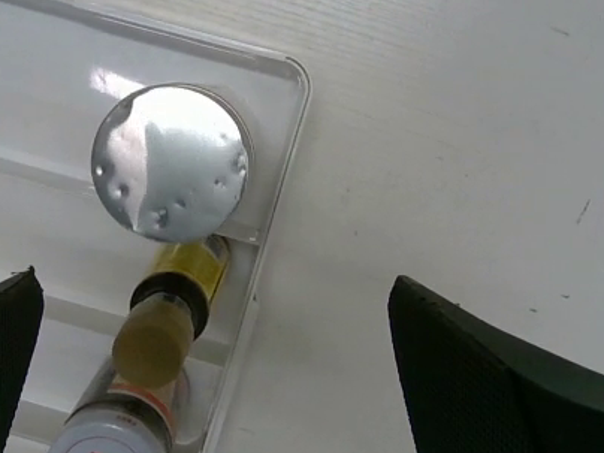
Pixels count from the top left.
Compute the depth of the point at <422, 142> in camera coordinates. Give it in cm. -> 36 cm
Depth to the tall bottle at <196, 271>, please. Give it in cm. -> 28 cm
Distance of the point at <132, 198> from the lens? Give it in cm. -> 21 cm
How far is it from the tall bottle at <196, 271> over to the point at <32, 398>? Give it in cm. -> 19 cm
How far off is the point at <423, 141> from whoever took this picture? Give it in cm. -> 36 cm
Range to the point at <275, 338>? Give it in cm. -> 39 cm
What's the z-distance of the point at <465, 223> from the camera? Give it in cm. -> 38 cm
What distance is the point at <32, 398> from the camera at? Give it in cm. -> 38 cm
